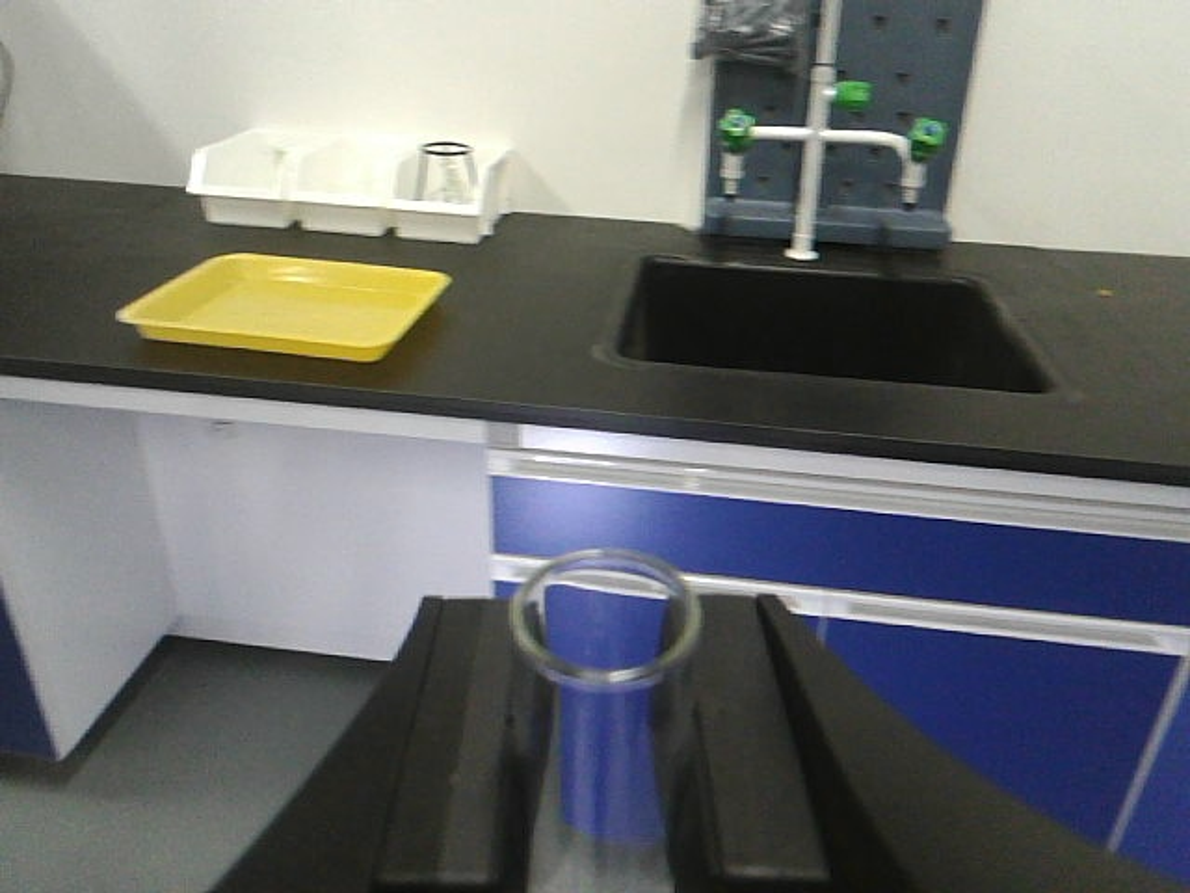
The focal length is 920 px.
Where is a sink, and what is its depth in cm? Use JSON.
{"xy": [828, 326], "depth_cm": 144.9}
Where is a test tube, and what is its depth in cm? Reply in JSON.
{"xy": [605, 791], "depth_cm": 9.5}
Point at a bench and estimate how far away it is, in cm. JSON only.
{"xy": [542, 363], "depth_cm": 106.9}
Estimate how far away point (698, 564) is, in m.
1.06
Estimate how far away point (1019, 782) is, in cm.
115.4
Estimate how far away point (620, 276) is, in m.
1.36
